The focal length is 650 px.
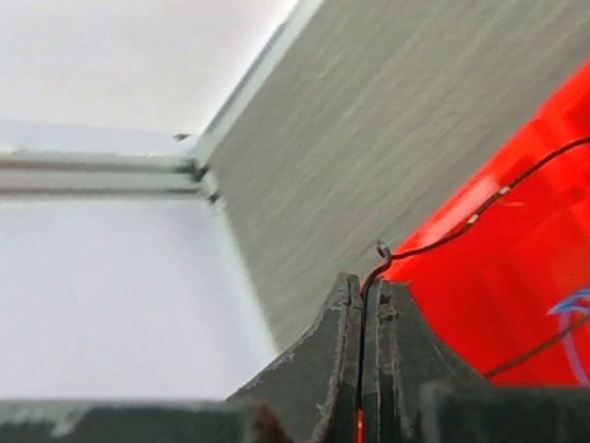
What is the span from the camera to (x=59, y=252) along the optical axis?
54.9cm

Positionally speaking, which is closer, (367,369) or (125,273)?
(367,369)

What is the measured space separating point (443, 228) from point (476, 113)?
0.111 metres

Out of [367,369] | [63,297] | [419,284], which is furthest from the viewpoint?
[63,297]

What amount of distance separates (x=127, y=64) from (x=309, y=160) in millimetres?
157

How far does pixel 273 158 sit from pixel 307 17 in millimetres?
109

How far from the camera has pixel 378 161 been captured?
417 millimetres

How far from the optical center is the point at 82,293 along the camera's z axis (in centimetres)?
53.9

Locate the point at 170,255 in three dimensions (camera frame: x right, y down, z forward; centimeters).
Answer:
(-10.7, 3.0, 59.9)

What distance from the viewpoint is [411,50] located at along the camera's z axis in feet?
1.286

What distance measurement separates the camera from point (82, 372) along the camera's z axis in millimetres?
504

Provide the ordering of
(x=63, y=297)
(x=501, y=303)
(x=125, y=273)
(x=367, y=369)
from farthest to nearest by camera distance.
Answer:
1. (x=125, y=273)
2. (x=63, y=297)
3. (x=501, y=303)
4. (x=367, y=369)

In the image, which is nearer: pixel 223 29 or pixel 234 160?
pixel 223 29

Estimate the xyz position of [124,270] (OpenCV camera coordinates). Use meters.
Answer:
(-0.139, 0.040, 0.568)

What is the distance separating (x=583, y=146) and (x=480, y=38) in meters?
0.147

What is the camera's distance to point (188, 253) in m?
0.608

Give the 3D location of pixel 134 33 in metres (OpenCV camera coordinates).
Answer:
(-0.112, -0.134, 0.481)

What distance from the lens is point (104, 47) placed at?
0.484 meters

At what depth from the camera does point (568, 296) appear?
1.018ft

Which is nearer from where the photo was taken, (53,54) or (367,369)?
(367,369)

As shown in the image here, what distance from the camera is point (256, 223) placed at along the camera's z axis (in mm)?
528

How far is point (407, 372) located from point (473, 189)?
184 mm

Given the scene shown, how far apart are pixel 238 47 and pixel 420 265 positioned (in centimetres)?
29.7
